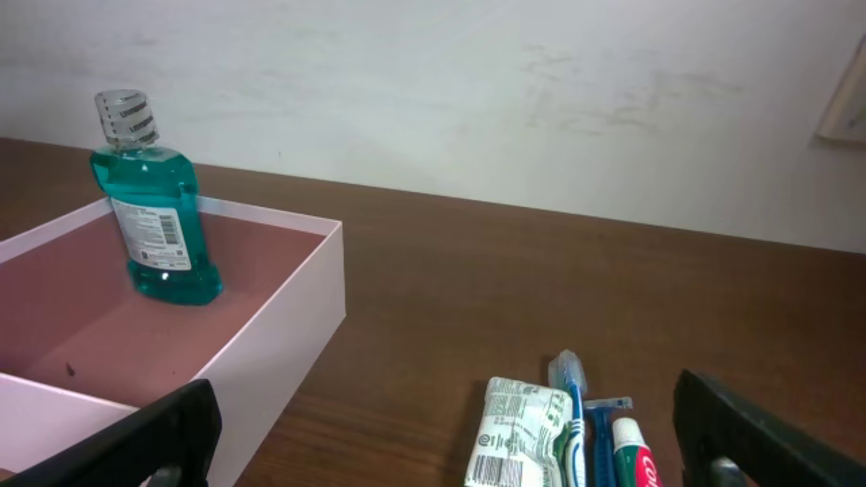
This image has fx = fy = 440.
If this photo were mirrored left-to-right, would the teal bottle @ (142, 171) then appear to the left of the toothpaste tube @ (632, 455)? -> no
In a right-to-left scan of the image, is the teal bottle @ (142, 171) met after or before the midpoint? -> after
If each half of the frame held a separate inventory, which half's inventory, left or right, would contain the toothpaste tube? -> right
